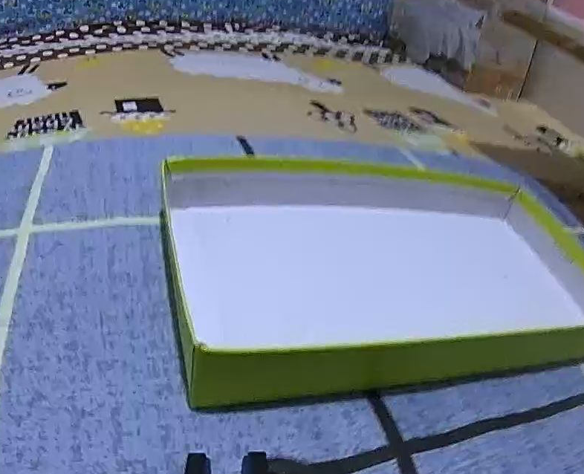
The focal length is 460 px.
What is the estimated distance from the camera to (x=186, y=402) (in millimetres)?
162

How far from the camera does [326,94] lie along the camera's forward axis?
2.757 feet

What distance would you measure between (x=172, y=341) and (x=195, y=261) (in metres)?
0.057

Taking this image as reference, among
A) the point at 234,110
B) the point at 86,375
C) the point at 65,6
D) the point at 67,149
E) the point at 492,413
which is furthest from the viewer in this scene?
the point at 65,6

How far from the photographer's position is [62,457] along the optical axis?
0.130 m

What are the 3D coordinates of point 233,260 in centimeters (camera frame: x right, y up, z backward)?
(-3.1, -1.2, -24.0)

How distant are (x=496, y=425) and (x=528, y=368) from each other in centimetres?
5.3

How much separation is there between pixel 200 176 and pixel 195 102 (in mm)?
450

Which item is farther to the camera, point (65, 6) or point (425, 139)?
point (65, 6)

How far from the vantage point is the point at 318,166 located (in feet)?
0.963

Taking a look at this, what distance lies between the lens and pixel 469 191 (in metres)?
0.338

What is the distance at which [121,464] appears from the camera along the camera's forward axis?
0.134m

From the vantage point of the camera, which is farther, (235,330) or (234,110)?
(234,110)

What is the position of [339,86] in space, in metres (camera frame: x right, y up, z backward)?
(0.105, 0.317, -0.921)

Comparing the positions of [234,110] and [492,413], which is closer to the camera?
[492,413]

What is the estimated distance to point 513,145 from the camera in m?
0.868

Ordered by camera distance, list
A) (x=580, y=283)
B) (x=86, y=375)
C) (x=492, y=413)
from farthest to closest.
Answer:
(x=580, y=283) > (x=492, y=413) > (x=86, y=375)

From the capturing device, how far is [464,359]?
18.8 cm

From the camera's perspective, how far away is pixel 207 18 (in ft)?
4.094

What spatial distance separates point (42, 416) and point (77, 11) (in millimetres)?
1266

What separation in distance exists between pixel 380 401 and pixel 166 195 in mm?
142

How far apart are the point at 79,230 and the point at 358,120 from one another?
0.566m

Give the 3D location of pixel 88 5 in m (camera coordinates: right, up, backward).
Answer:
(-0.517, 0.683, -1.076)
